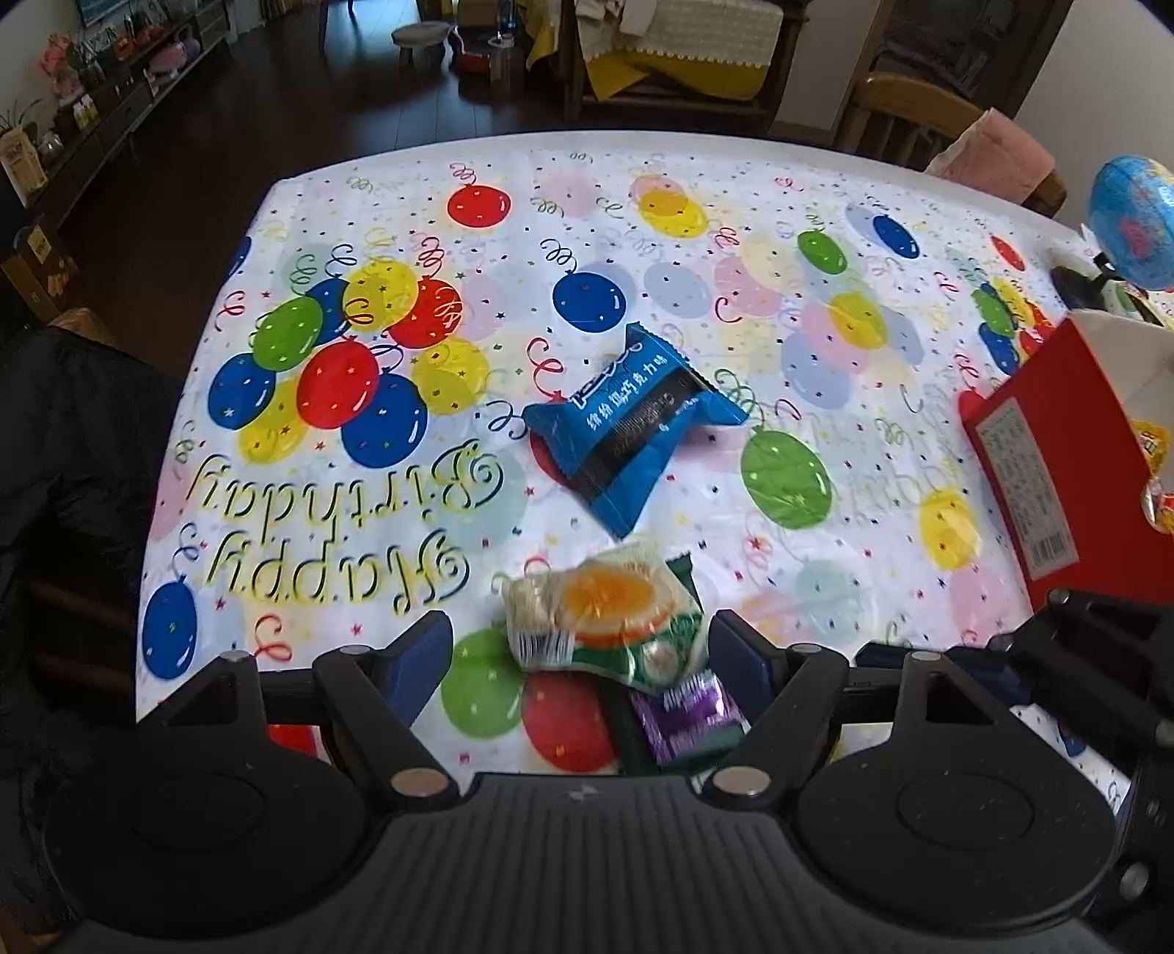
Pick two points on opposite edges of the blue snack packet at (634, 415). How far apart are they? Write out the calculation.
Real span ≈ 7.4 cm
Edges: (563, 484), (689, 363)
Span in the image = √((689 - 563)² + (484 - 363)²) = 175 px
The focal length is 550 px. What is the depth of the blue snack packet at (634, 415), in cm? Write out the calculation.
Distance from the camera = focal length · real span / span in the image = 550 · 7.4 / 175 = 23.3 cm
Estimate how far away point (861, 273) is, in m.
0.325
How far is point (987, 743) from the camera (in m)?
0.056
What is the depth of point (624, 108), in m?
1.591
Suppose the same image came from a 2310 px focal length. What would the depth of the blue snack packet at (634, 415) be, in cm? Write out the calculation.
Distance from the camera = focal length · real span / span in the image = 2310 · 7.4 / 175 = 97.7 cm
